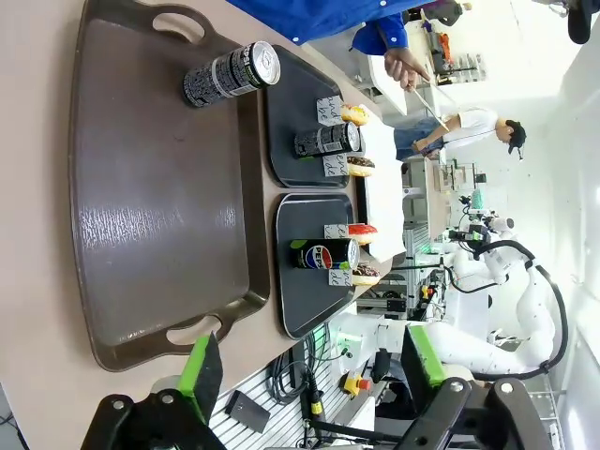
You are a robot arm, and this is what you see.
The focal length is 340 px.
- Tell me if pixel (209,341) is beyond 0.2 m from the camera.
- No
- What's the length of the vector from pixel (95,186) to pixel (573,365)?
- 5.015 m
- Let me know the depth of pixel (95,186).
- 0.289 m
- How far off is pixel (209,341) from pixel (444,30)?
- 4.725 m
